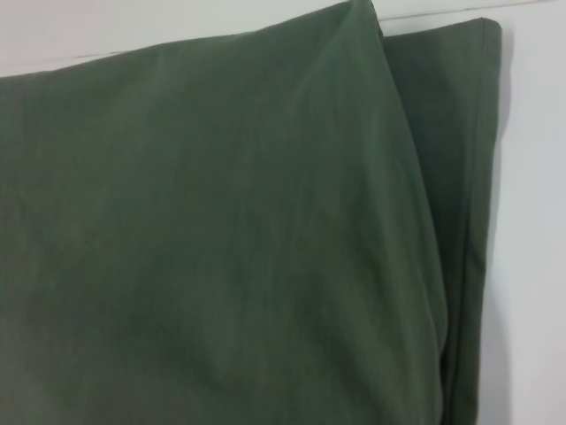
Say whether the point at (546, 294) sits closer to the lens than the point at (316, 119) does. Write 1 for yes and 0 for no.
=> 1
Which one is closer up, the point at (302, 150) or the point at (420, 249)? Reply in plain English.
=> Going with the point at (420, 249).
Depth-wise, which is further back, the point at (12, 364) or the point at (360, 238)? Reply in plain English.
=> The farther one is the point at (12, 364).
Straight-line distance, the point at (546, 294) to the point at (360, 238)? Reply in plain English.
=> Somewhere around 7.1 cm.
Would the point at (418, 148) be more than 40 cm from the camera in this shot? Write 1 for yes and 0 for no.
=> 0
